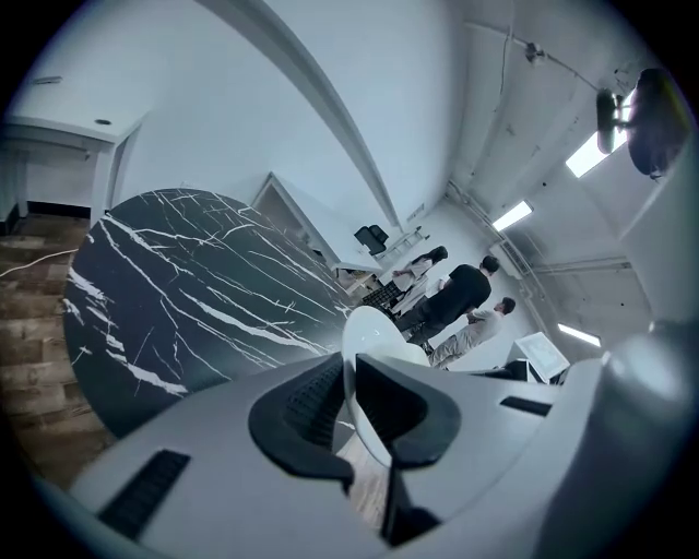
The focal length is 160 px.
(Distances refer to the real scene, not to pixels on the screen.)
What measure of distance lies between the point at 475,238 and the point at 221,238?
511.2 cm

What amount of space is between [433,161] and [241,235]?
3030 millimetres

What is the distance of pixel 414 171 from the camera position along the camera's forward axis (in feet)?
7.172

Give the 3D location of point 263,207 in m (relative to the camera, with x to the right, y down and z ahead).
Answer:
(-0.744, -0.607, 1.289)

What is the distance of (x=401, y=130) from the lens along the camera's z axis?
1.351 metres

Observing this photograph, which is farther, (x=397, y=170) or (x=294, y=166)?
(x=397, y=170)

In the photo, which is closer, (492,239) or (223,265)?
(223,265)

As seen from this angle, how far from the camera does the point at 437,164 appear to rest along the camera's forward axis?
2.354m

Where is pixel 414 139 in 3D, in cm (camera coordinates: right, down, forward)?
(78.8, -165.9, 155.6)

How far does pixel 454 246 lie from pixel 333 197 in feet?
12.053

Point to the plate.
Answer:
[371,339]

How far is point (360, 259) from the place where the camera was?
128.2 centimetres

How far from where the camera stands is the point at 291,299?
427mm

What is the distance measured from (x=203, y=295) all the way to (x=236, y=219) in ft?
1.064

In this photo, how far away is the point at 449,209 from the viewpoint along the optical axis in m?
3.982

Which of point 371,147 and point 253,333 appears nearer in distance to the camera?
point 253,333

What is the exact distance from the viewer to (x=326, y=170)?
4.753 feet

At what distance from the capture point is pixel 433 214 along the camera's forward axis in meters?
4.152
